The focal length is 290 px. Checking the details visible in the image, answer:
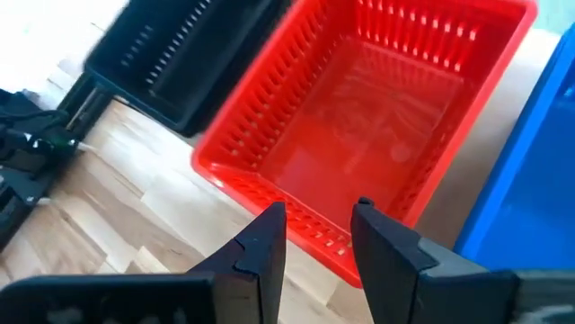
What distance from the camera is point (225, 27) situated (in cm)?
25.9

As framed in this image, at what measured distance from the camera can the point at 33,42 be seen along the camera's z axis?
58.4cm

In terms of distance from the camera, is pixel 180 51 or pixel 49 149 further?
pixel 49 149

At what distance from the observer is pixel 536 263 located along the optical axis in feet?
0.547

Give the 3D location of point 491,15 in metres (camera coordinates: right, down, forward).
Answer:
(0.116, -0.085, 0.167)

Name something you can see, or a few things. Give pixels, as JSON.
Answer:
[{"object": "red basket", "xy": [360, 135]}]

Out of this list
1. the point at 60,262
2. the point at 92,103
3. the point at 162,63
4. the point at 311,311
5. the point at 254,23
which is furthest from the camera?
the point at 92,103

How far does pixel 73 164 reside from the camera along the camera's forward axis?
0.479 meters

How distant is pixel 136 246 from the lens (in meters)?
0.406

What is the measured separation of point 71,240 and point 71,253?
1.9 cm

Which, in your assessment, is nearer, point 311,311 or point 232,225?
point 311,311

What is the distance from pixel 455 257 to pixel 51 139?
584 mm

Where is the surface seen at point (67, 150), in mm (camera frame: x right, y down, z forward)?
(-362, -20, 465)

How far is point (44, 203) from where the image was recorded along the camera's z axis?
46.9 centimetres

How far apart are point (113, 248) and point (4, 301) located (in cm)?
45.2

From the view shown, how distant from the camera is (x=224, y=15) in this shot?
0.264 metres

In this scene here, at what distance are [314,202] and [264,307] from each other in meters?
0.152

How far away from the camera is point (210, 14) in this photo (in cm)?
26.7
